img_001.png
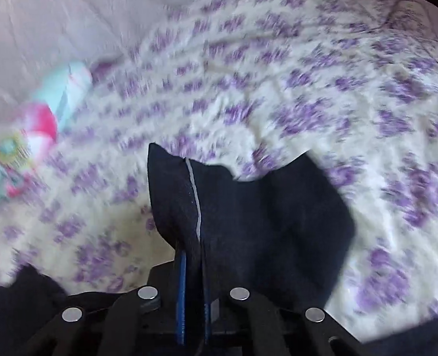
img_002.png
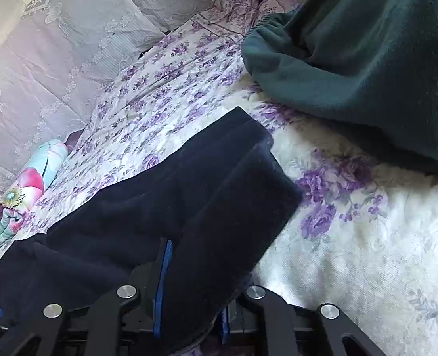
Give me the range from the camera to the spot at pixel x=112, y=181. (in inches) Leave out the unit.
12.2
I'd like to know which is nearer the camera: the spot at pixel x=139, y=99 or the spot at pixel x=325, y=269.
spot at pixel x=325, y=269
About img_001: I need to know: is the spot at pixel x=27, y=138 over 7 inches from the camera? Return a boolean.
true
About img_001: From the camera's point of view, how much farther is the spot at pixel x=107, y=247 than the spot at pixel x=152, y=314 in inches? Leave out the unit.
6.0
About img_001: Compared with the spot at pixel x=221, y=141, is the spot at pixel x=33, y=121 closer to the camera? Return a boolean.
false
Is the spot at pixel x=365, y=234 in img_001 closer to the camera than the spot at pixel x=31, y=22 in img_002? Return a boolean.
true
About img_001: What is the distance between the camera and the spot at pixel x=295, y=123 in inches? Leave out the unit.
9.8
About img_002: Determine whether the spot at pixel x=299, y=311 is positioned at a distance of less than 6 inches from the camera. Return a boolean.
true
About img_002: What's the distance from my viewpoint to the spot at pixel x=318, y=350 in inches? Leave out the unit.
2.1
